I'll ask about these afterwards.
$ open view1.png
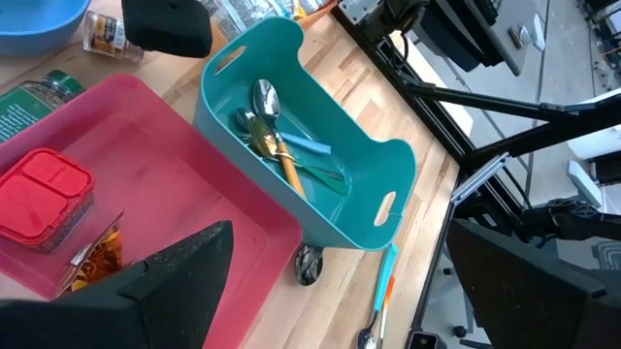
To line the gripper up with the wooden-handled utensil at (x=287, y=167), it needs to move 4.6cm to the left.
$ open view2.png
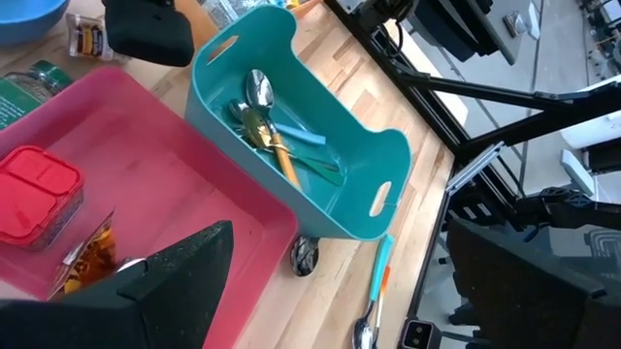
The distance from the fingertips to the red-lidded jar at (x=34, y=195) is 23.8cm.
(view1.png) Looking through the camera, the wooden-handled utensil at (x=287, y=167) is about 43.3cm away.
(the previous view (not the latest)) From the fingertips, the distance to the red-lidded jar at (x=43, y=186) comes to 24.1cm.
